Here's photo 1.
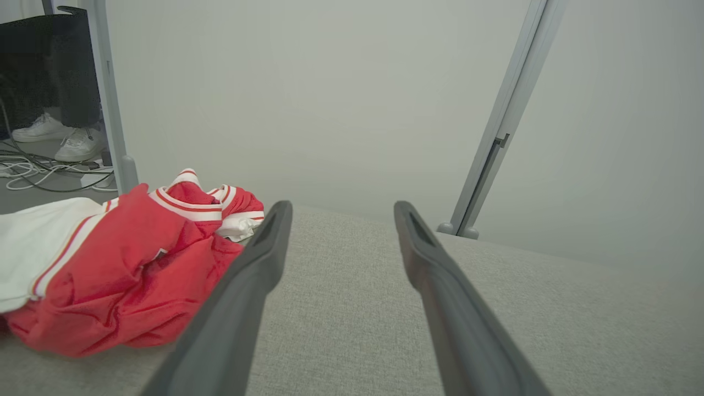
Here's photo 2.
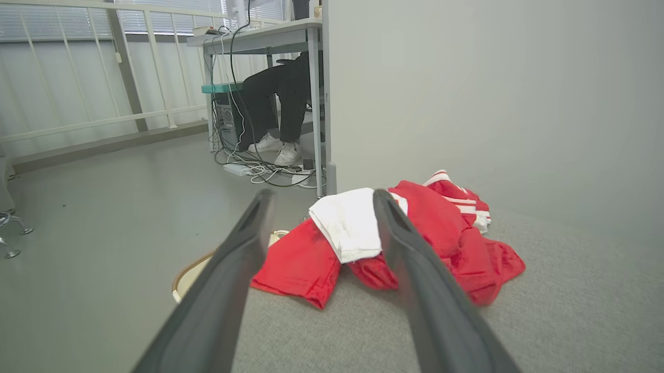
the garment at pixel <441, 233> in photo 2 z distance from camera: 23.1 cm.
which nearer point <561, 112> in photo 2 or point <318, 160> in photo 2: Point <561, 112> in photo 2.
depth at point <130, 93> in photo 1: 69.7 cm.
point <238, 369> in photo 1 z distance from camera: 6.0 cm.
